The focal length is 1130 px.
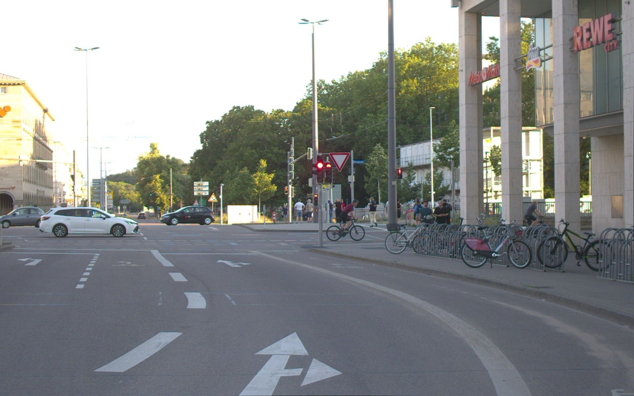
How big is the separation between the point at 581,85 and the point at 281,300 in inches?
812

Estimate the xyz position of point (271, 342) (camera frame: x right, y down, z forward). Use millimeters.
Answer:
(-440, 1488, 11439)

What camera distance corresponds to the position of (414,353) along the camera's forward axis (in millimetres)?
10729

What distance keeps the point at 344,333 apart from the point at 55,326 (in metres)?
3.25

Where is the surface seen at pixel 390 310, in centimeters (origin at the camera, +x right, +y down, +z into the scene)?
(102, 156, 1528)

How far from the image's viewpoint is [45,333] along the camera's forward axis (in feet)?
39.9

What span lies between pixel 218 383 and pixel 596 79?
34401mm

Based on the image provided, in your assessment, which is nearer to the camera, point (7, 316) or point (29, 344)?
point (29, 344)

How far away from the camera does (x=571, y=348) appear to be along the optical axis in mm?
11325

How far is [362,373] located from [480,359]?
4.76ft

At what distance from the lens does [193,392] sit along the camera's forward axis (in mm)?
8389

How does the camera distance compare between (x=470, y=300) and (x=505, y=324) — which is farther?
(x=470, y=300)

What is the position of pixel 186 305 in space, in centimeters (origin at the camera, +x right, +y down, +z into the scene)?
(-178, 153, 1569)

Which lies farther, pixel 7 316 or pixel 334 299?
pixel 334 299

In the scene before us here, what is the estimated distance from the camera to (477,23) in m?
45.0

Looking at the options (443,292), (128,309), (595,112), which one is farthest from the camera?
(595,112)

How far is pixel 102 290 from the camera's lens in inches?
718

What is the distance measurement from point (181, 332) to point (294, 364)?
2755 mm

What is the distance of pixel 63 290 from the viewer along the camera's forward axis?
59.3 ft

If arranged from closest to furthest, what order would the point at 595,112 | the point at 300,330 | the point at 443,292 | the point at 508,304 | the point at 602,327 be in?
the point at 300,330 → the point at 602,327 → the point at 508,304 → the point at 443,292 → the point at 595,112

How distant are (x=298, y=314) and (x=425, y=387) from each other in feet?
19.3

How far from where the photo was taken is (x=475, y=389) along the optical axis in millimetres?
8721

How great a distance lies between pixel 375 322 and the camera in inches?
538
